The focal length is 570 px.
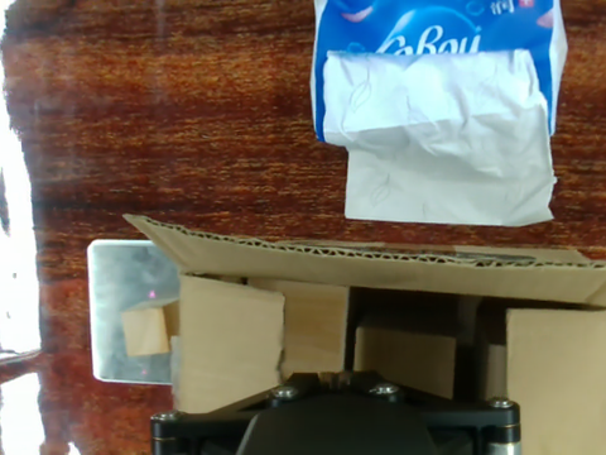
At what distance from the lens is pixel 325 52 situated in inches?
13.80

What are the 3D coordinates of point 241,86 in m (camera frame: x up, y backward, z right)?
(0.100, -0.411, -0.043)

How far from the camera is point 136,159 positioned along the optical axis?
0.435 metres

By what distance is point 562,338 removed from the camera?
0.232 meters

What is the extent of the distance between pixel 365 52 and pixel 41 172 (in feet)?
0.886

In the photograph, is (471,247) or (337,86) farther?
(471,247)

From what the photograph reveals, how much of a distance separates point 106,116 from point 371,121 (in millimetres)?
210

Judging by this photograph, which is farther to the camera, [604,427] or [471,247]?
[471,247]

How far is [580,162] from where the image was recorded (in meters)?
0.362

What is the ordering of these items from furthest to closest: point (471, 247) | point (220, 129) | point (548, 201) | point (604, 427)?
1. point (220, 129)
2. point (471, 247)
3. point (548, 201)
4. point (604, 427)

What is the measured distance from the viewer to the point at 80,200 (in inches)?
17.65

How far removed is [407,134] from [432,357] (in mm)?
133

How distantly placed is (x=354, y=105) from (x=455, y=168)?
7.7 cm

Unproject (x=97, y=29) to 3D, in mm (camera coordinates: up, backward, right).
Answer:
(145, -433, -150)

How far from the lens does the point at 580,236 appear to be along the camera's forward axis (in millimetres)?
366

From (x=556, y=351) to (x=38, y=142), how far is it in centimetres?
39.5

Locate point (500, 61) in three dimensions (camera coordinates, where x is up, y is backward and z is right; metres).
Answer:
(0.094, -0.321, 0.112)

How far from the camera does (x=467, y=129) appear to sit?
0.331 metres

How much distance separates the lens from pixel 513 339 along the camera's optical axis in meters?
0.236

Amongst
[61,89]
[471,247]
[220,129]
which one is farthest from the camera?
[61,89]

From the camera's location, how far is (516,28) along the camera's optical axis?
12.58 inches

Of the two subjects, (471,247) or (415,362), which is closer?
(415,362)

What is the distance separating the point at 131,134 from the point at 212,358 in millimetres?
225
